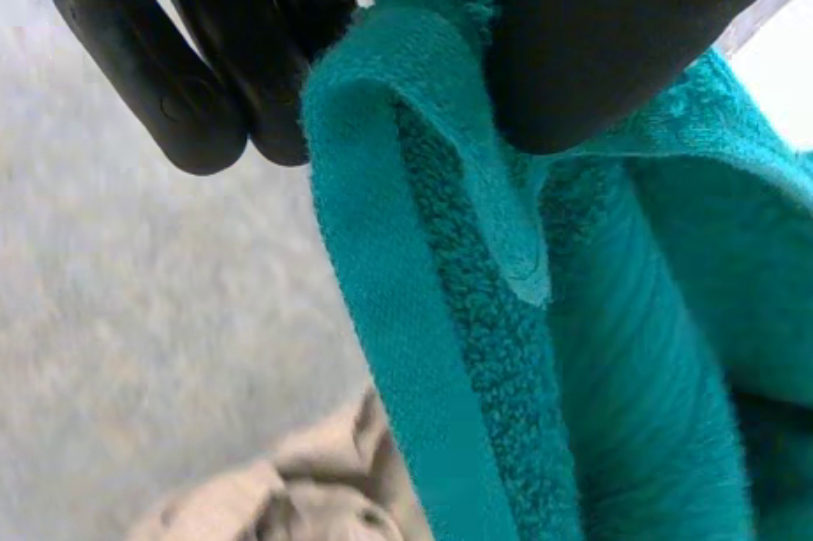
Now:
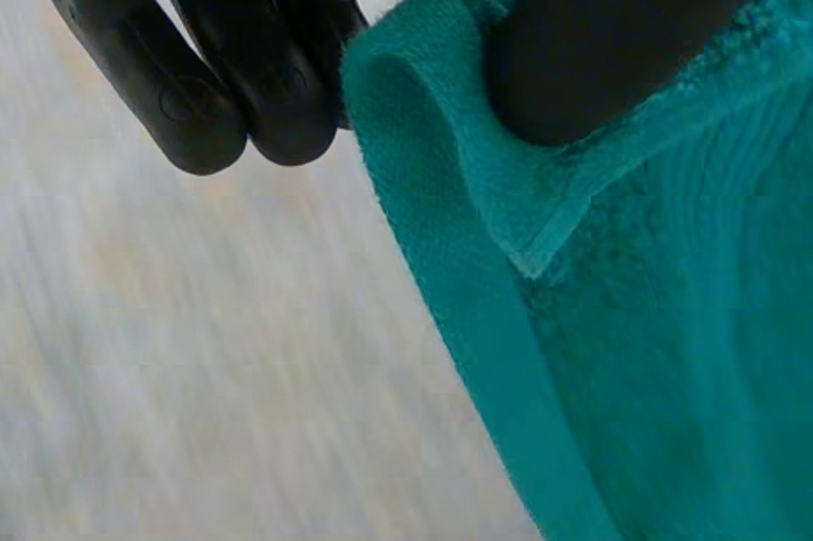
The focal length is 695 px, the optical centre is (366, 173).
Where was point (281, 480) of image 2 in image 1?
[6, 421]
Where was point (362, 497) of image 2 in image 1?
[89, 420]
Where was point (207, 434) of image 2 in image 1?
out of view
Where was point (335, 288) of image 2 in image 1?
[37, 237]
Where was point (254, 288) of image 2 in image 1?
out of view
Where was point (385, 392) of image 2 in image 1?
[99, 323]
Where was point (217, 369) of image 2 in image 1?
out of view
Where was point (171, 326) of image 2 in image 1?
out of view
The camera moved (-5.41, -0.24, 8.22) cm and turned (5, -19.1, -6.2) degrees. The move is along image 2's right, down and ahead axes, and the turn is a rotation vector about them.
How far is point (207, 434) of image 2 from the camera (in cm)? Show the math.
Match in image 1: out of view, so can't triangulate
Depth by eye ≈ 51.3 cm
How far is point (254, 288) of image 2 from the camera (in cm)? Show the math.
Match in image 1: out of view, so can't triangulate
Depth by eye ≈ 52.9 cm
